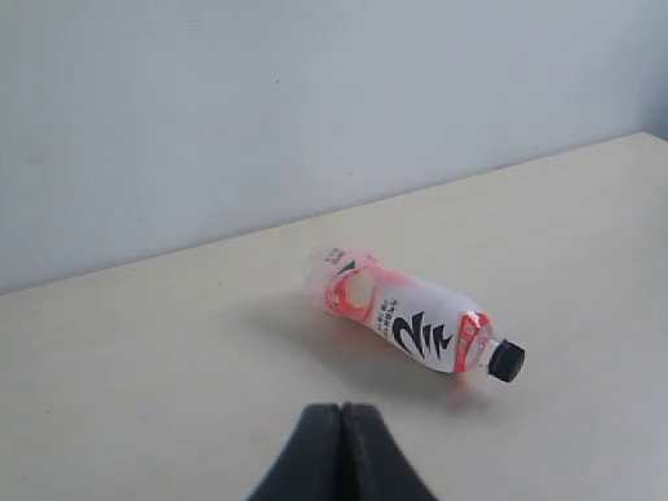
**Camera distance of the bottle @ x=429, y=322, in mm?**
506 millimeters

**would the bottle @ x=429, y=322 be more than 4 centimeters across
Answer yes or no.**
yes

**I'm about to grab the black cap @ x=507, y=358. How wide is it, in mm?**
24 millimeters

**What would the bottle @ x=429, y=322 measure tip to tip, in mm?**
201 millimeters

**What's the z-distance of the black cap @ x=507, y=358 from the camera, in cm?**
49.9 centimeters

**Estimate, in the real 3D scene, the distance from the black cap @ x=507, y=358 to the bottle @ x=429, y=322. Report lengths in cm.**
6.6 centimeters

